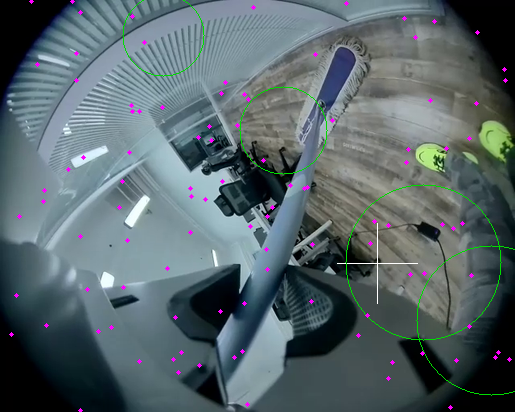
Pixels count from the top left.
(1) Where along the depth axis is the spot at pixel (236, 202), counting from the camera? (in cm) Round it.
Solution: Roughly 181 centimetres.
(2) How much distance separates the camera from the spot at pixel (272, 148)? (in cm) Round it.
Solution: Maybe 198 centimetres.
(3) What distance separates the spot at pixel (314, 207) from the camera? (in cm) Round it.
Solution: Estimated at 187 centimetres.
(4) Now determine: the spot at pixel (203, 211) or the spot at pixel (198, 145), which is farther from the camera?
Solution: The spot at pixel (203, 211) sits farther back.
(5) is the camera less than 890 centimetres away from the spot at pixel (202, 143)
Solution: Yes
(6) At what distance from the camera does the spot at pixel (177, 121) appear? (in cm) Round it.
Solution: 292 centimetres.
